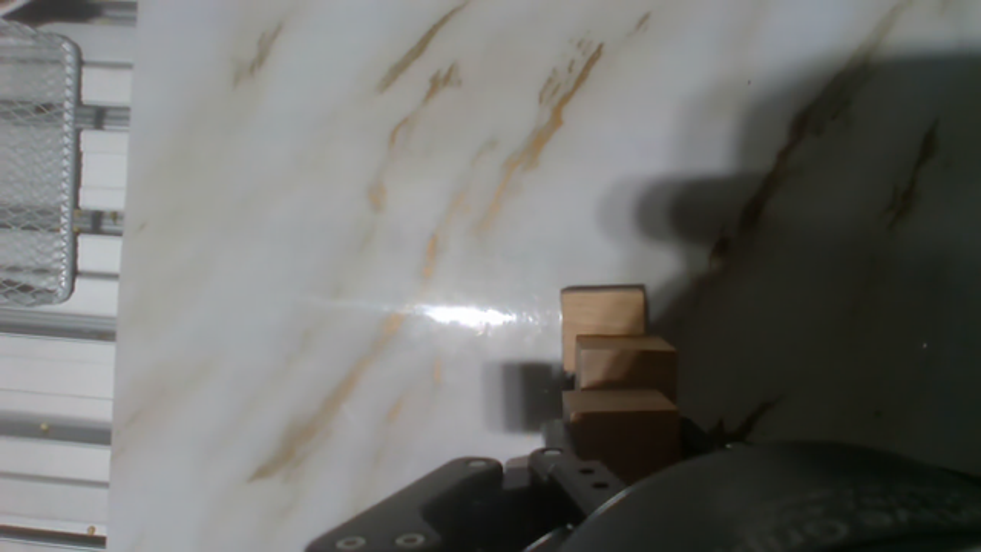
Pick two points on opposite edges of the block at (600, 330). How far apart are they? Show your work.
Real size ≈ 2.9 cm
Opposite edges: (563, 330), (644, 330)
Size in the image = 644 − 563 = 81 px
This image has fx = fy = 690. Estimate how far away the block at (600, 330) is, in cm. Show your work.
Distance = focal length × real size ÷ size in the image = 690 × 2.9 ÷ 81 = 24.7 cm
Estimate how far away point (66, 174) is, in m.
0.30
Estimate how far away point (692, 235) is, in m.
0.28
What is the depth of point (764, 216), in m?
0.28
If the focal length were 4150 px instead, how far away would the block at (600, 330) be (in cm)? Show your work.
Distance = focal length × real size ÷ size in the image = 4150 × 2.9 ÷ 81 = 148.6 cm
